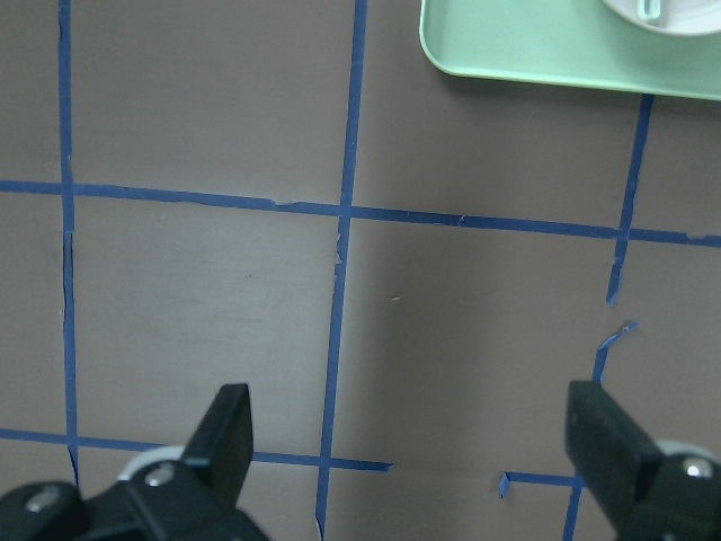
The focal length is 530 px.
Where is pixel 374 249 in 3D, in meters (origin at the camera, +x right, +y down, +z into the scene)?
(0.004, -0.016, 0.455)

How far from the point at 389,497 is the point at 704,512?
451mm

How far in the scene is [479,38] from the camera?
421mm

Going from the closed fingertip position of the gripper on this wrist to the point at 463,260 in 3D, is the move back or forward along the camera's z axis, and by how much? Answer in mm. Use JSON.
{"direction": "forward", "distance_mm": 297}

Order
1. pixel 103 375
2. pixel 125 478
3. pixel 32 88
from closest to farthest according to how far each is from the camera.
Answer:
1. pixel 125 478
2. pixel 32 88
3. pixel 103 375

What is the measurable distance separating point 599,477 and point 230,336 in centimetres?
38.9

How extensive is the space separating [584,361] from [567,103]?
0.736ft

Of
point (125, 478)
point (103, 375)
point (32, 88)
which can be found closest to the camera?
point (125, 478)

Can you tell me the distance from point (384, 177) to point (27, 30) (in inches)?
12.35

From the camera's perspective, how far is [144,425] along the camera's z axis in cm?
48.7

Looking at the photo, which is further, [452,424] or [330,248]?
[452,424]

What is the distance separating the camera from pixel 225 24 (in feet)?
1.388

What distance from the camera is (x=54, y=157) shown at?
0.444 m

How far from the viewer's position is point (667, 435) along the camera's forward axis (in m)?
0.485

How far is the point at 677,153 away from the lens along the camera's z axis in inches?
17.22

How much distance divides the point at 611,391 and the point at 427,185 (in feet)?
0.824

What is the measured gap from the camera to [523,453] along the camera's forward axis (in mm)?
489

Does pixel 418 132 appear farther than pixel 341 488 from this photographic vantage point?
No

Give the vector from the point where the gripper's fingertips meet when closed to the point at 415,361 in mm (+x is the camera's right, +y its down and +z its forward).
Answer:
(29, 45, 314)

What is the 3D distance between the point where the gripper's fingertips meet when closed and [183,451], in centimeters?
6.9

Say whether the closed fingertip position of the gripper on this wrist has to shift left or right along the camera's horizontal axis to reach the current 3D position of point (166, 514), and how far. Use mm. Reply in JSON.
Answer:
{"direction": "left", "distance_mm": 45}

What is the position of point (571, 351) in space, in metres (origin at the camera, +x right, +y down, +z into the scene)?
(0.180, 0.074, 0.470)

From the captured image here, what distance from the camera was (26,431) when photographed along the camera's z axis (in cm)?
49.1

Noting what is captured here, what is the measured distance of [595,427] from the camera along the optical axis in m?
0.125

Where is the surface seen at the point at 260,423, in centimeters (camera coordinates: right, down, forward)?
(-10.0, 14.2, 48.5)

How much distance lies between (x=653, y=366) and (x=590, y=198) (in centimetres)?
16.5
